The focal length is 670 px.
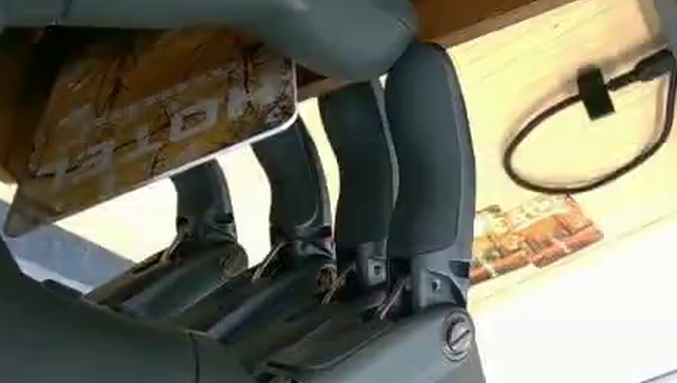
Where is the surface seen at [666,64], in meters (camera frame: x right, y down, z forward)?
(0.164, -0.064, 0.320)

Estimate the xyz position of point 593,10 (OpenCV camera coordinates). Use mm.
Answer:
(117, -83, 298)

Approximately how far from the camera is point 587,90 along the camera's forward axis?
327 millimetres

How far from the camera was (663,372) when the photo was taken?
9.283 ft

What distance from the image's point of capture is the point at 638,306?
2250 mm

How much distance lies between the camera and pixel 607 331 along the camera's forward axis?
2384 millimetres

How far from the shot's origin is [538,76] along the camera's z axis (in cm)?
32.8

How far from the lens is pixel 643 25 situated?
31.0 centimetres

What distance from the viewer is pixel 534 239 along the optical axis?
0.45 metres

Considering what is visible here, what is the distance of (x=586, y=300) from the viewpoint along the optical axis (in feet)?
7.06

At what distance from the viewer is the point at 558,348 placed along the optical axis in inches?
95.80
